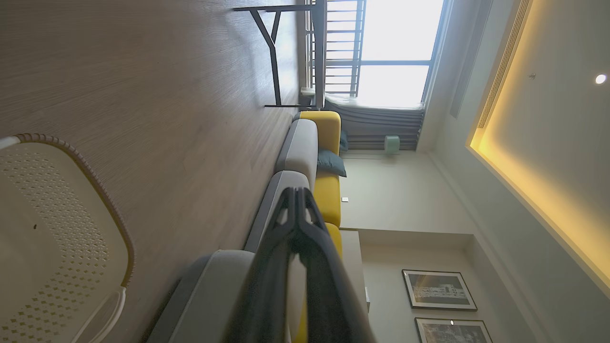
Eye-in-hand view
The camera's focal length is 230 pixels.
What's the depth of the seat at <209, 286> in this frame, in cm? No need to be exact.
Approx. 68 cm.

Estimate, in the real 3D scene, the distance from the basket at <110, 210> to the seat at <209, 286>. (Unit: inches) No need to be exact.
Approx. 17 in.

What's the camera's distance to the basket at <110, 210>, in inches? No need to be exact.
Approx. 14 in.

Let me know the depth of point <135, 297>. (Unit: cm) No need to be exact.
Approx. 60 cm.

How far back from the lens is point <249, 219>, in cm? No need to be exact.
Approx. 145 cm.

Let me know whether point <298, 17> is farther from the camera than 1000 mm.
Yep.

